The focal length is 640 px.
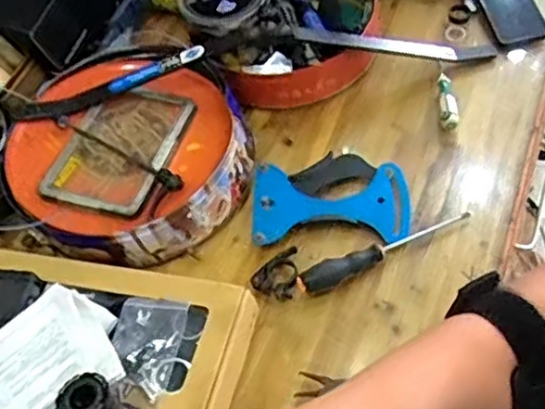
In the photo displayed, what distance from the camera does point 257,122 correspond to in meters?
0.930

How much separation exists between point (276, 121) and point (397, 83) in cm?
18.1

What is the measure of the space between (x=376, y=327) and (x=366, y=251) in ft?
0.296

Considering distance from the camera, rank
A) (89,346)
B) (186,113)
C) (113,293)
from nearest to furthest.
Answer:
(89,346)
(113,293)
(186,113)

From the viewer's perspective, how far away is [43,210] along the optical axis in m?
0.808

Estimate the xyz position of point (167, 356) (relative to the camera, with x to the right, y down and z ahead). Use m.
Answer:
(-0.107, 0.160, 0.691)

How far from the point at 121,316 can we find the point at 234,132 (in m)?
0.262

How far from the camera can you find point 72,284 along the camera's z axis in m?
0.757

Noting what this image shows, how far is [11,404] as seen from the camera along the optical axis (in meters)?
0.643

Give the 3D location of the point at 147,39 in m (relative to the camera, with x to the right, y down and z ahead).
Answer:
(-0.162, -0.221, 0.933)

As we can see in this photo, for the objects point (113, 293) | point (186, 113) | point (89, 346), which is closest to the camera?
point (89, 346)

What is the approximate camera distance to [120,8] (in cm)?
106.6

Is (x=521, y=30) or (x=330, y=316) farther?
(x=521, y=30)

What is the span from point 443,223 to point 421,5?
1.297ft

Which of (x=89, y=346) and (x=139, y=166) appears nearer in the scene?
(x=89, y=346)

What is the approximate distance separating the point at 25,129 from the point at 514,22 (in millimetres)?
687

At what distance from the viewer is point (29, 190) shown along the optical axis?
821 mm

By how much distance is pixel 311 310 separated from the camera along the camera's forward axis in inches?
29.82

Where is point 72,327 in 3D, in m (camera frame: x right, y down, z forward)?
(-0.187, 0.120, 0.651)

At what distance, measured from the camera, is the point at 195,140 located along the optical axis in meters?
0.837

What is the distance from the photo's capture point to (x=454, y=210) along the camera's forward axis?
793 mm

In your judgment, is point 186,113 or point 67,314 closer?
point 67,314

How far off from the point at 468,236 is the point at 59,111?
541 millimetres
